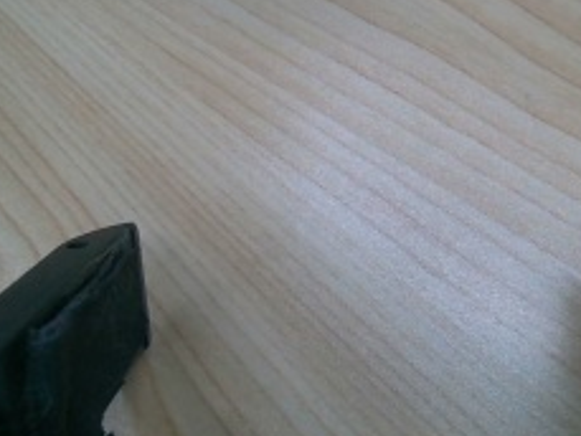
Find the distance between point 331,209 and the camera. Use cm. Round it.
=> ~11 centimeters
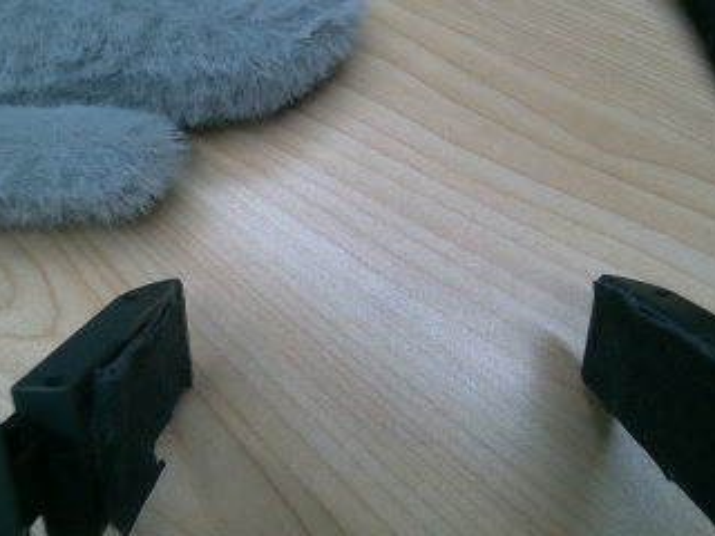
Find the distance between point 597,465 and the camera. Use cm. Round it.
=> ~9 centimeters
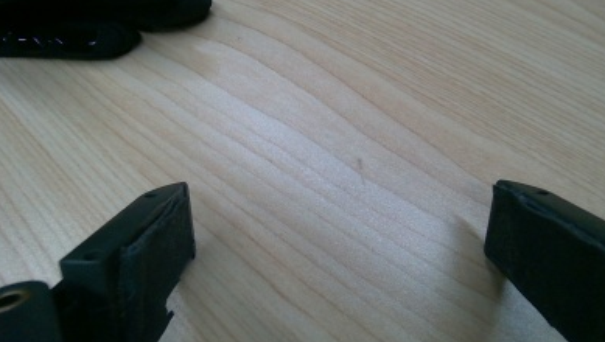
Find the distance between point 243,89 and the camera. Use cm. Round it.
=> ~13 centimeters
